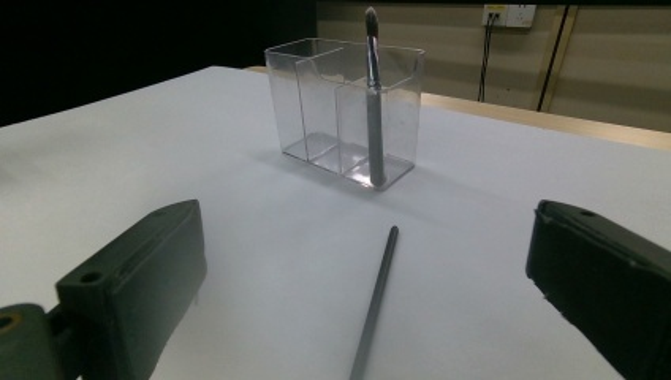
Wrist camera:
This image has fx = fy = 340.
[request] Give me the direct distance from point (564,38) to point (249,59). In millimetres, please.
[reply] Estimated: 1071 millimetres.
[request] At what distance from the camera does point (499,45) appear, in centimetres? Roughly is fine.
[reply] It's roughly 128 centimetres from the lens.
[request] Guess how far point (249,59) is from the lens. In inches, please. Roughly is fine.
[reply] About 46 inches from the camera.
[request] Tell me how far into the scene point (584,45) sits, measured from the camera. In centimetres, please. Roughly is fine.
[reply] Approximately 113 centimetres.
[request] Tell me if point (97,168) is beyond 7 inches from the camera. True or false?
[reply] True.
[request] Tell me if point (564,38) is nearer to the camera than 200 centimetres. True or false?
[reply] True.
